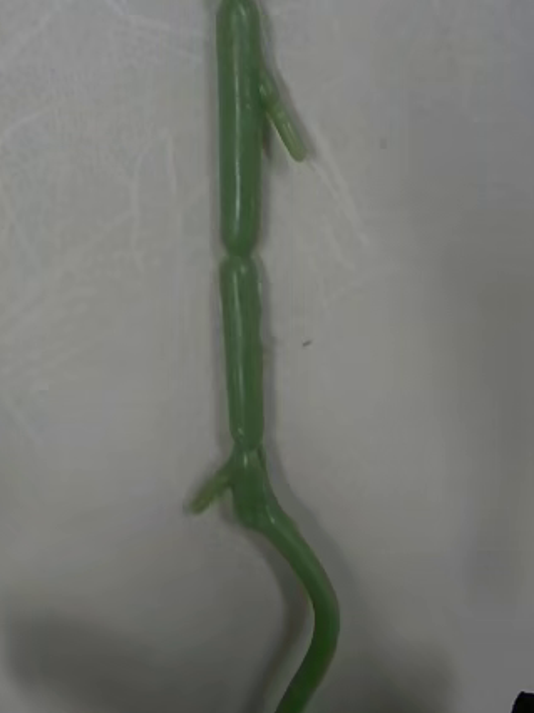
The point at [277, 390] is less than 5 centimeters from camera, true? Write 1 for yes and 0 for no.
0
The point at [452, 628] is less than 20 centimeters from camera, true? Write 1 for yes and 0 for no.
1
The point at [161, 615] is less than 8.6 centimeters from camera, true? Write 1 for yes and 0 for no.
0
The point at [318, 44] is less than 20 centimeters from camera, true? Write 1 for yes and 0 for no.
1
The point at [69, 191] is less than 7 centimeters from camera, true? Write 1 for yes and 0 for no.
0
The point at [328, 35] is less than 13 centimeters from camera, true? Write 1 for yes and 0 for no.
1
